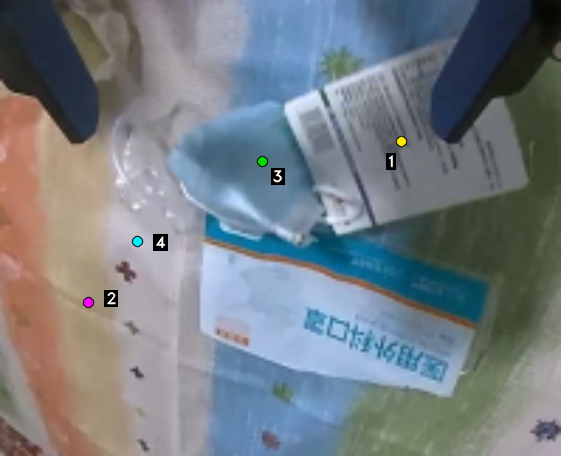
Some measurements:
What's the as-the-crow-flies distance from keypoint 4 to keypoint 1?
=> 0.215 m
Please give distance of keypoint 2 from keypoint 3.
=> 0.272 m
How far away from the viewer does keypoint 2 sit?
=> 0.381 m
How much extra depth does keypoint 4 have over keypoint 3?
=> 0.129 m
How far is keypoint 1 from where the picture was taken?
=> 0.191 m
